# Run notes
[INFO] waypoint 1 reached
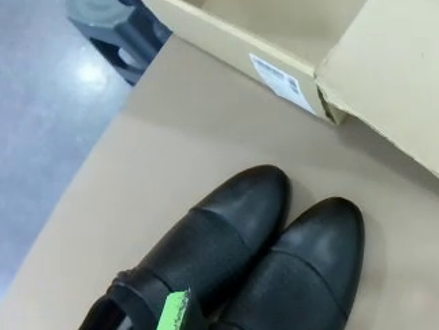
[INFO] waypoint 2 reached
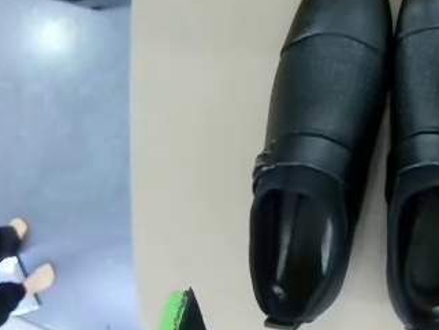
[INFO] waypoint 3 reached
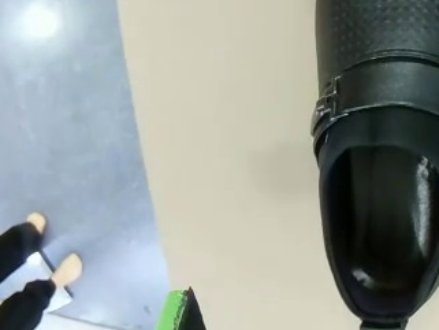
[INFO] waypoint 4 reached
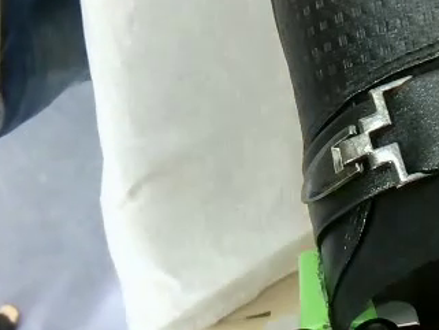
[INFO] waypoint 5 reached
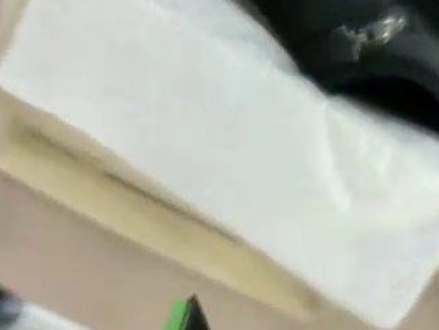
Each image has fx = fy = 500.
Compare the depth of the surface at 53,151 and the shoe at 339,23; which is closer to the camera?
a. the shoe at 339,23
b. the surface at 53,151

a

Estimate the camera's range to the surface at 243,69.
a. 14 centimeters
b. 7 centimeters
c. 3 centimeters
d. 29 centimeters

d

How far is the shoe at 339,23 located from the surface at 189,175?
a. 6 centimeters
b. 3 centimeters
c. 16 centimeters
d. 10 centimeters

c

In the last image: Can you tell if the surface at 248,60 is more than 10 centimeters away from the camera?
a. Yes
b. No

a

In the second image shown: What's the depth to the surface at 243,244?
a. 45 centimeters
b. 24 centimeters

a

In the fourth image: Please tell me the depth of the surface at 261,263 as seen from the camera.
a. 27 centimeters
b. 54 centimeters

a

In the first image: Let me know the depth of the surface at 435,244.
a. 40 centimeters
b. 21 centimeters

a

